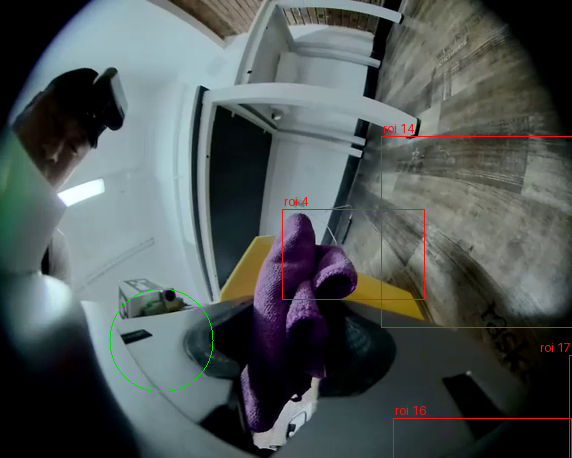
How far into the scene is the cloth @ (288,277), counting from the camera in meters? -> 0.10 m
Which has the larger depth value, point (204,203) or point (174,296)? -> point (204,203)
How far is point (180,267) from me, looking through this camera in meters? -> 2.22 m
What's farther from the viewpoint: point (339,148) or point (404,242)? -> point (339,148)
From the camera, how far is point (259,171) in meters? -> 0.97 m
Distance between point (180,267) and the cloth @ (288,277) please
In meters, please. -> 3.12 m
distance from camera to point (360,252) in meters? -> 0.51 m
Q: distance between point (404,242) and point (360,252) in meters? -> 0.26 m
